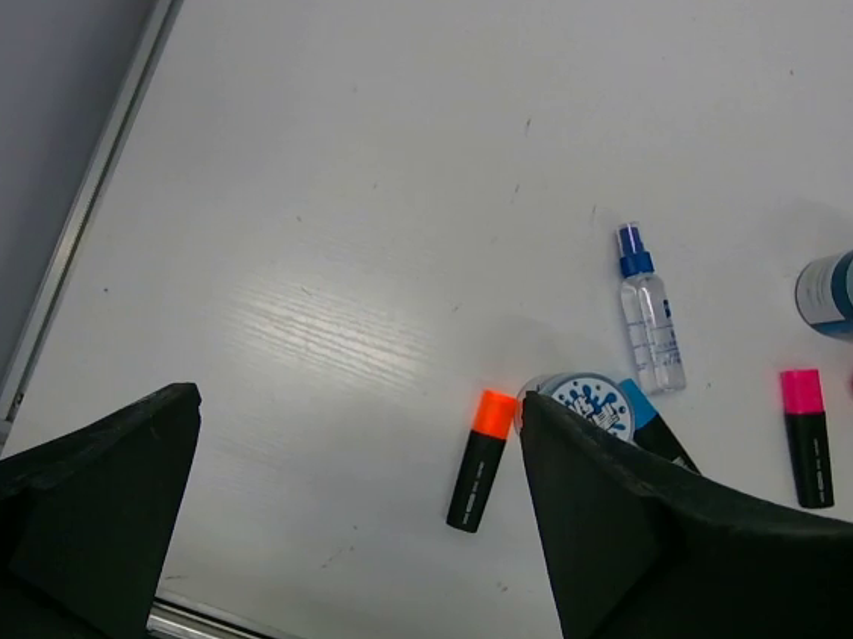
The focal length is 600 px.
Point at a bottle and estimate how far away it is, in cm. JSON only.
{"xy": [649, 312], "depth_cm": 43.9}
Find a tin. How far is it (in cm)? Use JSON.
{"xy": [587, 402], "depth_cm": 39.0}
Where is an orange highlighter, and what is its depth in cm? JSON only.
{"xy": [481, 459], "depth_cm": 43.9}
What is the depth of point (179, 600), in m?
0.441
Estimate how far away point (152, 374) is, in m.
0.454
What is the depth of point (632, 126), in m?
0.480
